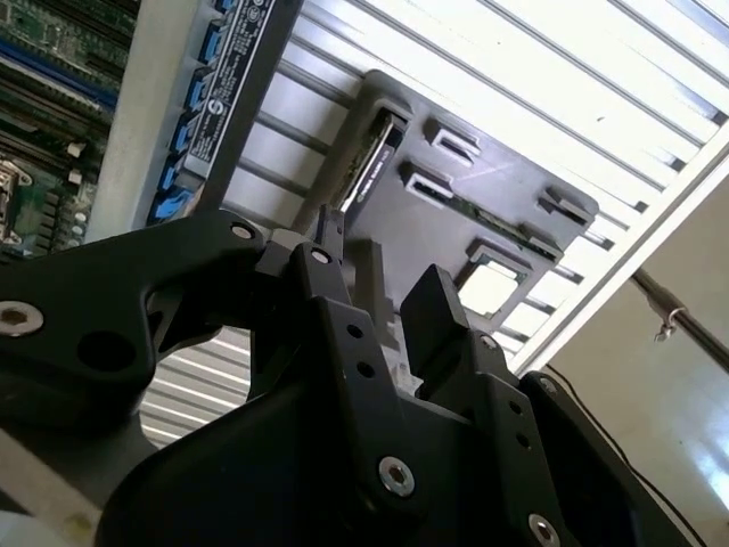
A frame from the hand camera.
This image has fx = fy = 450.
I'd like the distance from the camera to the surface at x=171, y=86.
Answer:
About 16.2 cm.
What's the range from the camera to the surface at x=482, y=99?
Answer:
About 32.9 cm.
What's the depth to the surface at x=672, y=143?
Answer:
About 34.9 cm.
